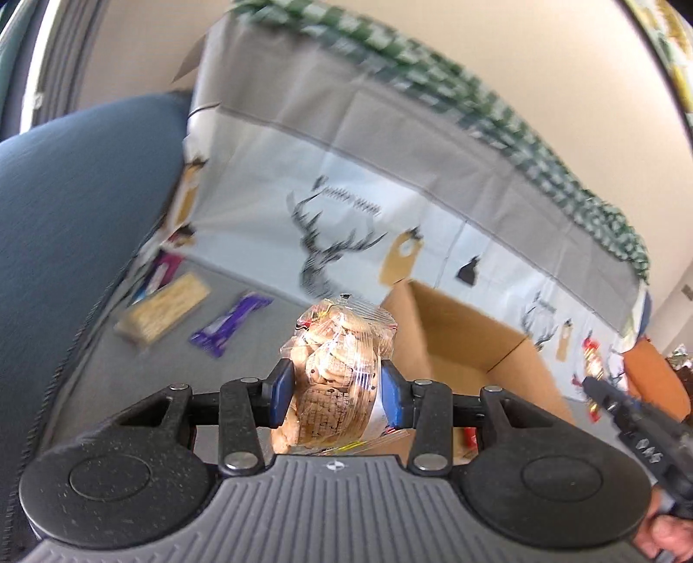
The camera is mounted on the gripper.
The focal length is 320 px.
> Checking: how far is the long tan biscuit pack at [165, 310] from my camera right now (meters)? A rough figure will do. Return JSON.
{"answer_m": 0.31}
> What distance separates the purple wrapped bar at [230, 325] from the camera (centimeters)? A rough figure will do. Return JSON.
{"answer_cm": 35}
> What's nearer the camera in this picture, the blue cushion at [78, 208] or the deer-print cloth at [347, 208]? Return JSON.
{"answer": "blue cushion"}
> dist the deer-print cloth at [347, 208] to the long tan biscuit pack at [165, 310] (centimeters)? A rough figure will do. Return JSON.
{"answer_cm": 36}
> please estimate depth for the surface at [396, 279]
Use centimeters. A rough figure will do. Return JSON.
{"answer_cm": 63}
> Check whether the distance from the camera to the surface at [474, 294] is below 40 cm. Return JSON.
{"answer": false}
